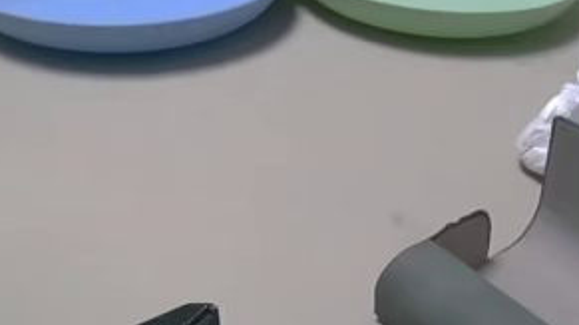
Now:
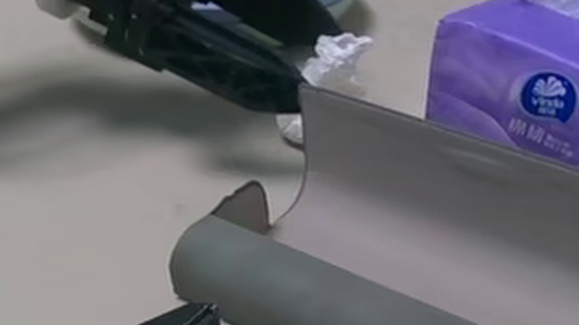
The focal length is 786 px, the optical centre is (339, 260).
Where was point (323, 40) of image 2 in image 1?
out of view
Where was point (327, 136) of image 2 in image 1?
[571, 175]
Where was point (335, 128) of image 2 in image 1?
out of view
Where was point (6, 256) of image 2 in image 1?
[220, 239]
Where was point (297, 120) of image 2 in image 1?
[541, 148]
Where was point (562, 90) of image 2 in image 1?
out of view
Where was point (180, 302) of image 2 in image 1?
out of view
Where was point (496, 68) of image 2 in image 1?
out of view
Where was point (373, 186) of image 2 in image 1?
out of view
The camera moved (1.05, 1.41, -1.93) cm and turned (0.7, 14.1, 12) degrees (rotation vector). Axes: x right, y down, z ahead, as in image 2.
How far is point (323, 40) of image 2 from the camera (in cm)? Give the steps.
In image 1: out of view, so can't triangulate
Estimated depth: about 36.1 cm
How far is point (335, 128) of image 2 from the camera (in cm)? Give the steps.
In image 1: out of view, so can't triangulate
Estimated depth: about 30.7 cm
